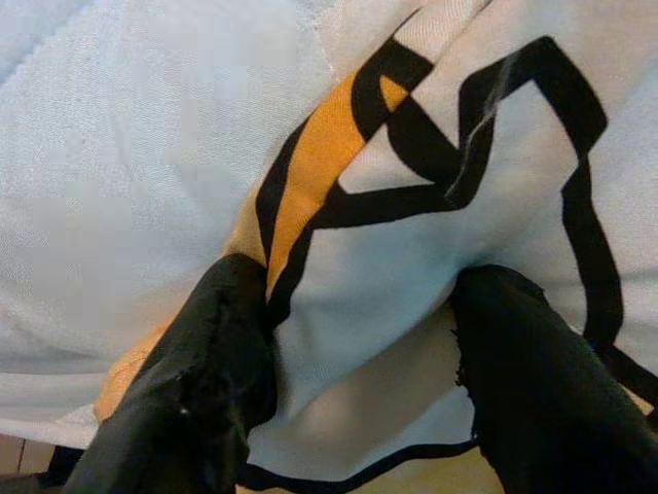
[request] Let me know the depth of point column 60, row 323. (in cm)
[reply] 11.0 cm from the camera.
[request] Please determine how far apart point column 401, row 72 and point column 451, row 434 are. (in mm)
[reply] Somewhere around 89 mm.
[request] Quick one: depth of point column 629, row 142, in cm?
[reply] About 7.5 cm from the camera.
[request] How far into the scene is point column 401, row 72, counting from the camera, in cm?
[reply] It's 7.1 cm away.
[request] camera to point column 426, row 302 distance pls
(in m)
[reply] It's about 0.079 m away.
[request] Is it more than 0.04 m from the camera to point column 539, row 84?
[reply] yes
